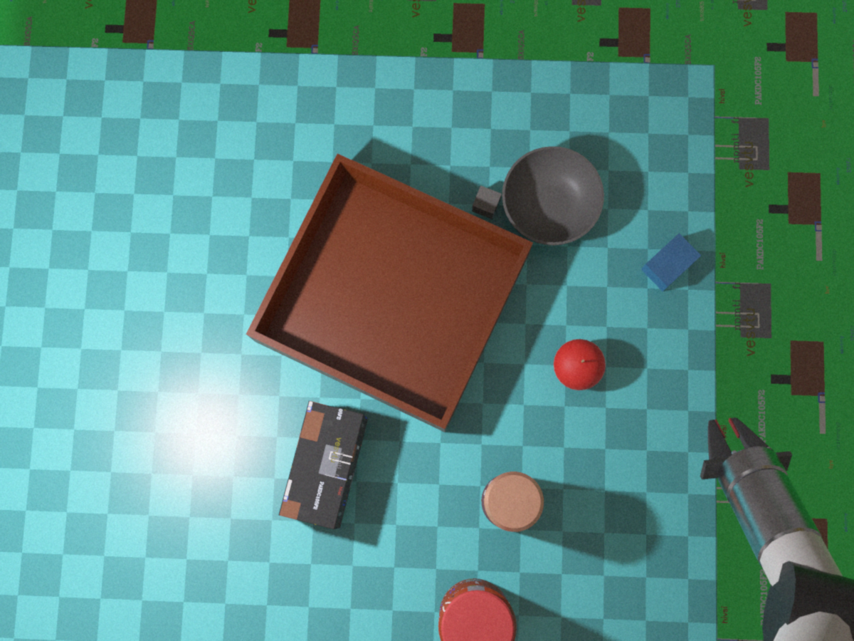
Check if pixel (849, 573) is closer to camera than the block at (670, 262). No
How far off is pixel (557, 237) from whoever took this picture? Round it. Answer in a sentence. The depth is 5 feet.
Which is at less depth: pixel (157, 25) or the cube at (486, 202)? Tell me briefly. Should be the cube at (486, 202).
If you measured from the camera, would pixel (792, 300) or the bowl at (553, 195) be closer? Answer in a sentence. It's the bowl at (553, 195).
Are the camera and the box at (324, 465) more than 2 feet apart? Yes
